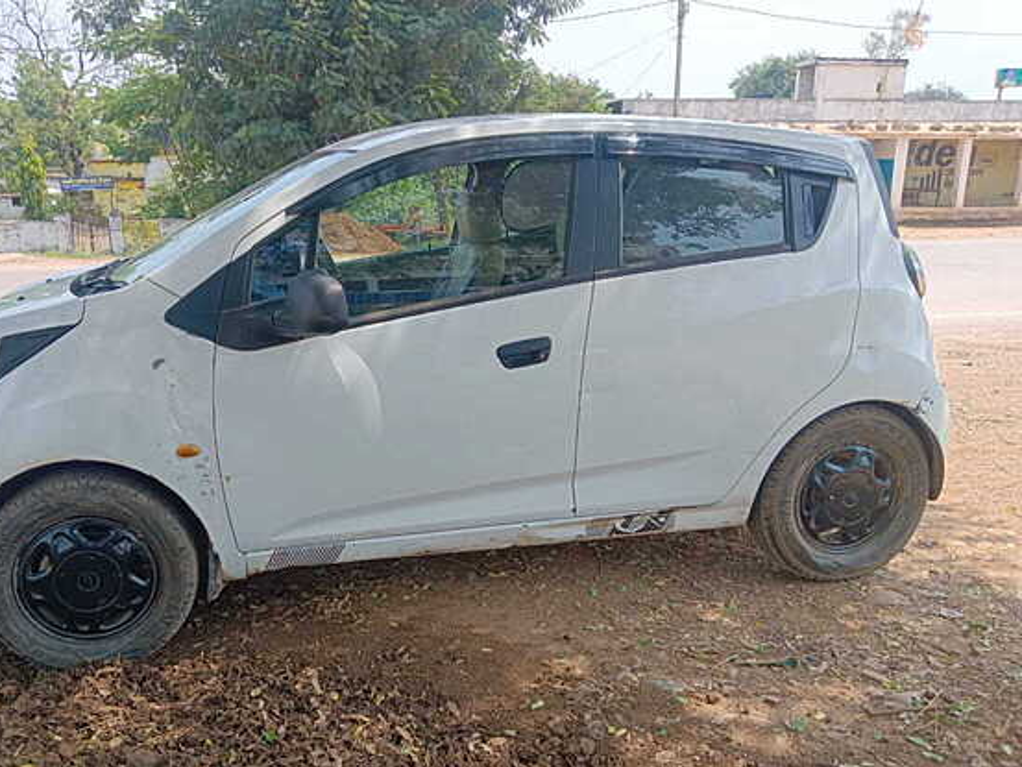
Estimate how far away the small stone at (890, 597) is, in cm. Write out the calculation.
Opposite edges: (868, 594), (907, 602)
Real size: about 16.7 cm
Size in pixels = sqrt((907 - 868)^2 + (602 - 594)^2) = 40 px
Focal length: about 930 px
Distance from the camera = focal length * real size / size in pixels = 930 * 16.7 / 40 = 388.3 cm
